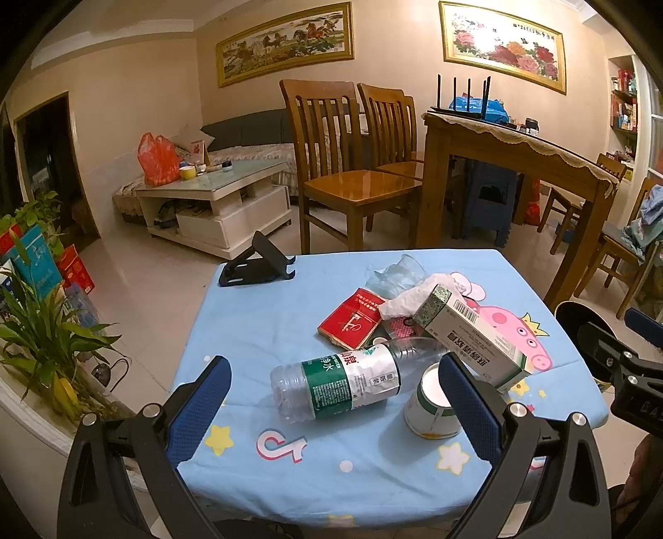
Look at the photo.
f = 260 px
[INFO] closer to camera (the bottle at x=344, y=384 vs the blue table at x=249, y=315): The bottle
[INFO] the red pack at x=352, y=319 distance to camera: 35 centimetres
[INFO] the cup at x=431, y=409 distance to camera: 20 centimetres
[INFO] pixel x=253, y=241 depth: 43 centimetres
[INFO] true distance the red pack at x=352, y=319 to the bottle at x=344, y=384: 13 centimetres
